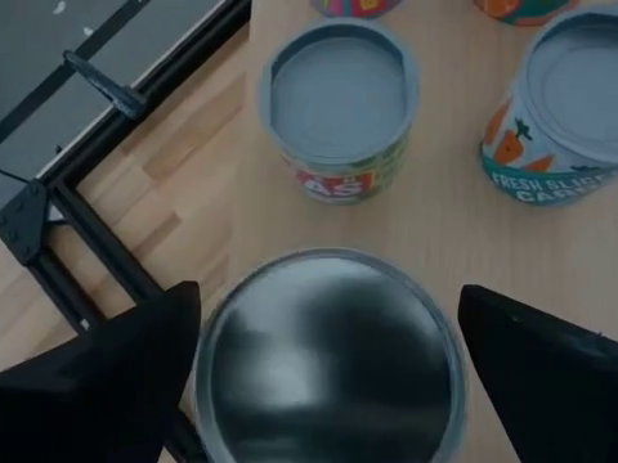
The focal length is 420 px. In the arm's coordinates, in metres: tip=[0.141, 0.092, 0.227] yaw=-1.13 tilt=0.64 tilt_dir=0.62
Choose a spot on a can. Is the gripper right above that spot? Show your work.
Can: pixel (603, 109)
Going straight down, the gripper lands at: (349, 328)
Error right in the picture ≈ 0.099 m
Error up in the picture ≈ 0.075 m
Picture right, in the arm's axes = (cos(yaw), sin(yaw)) = (cos(-1.13), sin(-1.13)) = (0.427, -0.904)
Picture up, in the arm's axes = (-sin(yaw), cos(yaw)) = (0.904, 0.427)
Move = error right · picture right + error up · picture up = 0.099 · (0.427, -0.904) + 0.075 · (0.904, 0.427) = (0.110, -0.057) m
Target = tip + move = (0.141, 0.092) + (0.110, -0.057) = (0.251, 0.035) m
Length of the move = √(0.110² + (-0.057)²) = 0.124 m
Lined up (within 0.02 m)? 0.124 ≥ 0.02, so no
